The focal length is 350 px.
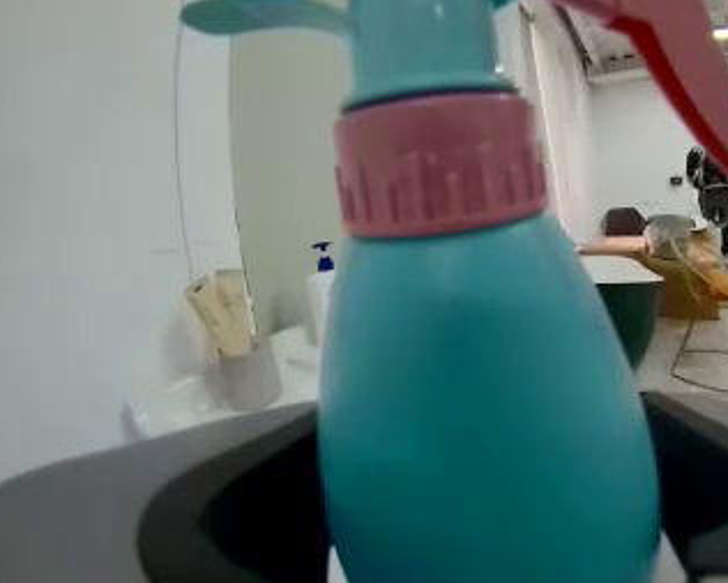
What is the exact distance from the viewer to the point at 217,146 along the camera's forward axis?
57.9 cm

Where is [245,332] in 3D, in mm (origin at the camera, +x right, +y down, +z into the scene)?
(-185, 66, 569)

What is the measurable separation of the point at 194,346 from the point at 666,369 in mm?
2010

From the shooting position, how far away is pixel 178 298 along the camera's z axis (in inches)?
22.19

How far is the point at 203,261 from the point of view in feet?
1.931

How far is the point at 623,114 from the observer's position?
317.9cm

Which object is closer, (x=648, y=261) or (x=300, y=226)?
(x=300, y=226)

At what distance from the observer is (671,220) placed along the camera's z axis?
1.776 m

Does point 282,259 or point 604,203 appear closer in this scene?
point 282,259

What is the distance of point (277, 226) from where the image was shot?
857 millimetres

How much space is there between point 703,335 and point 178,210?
2.587 metres

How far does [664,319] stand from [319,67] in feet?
8.044

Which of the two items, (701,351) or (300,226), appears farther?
(701,351)

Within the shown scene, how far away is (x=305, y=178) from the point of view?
899 mm

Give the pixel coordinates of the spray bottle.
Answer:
(482, 411)

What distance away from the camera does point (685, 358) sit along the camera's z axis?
1.377 meters

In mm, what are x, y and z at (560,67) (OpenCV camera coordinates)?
(1750, -2134, 2484)

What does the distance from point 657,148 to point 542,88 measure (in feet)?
8.014
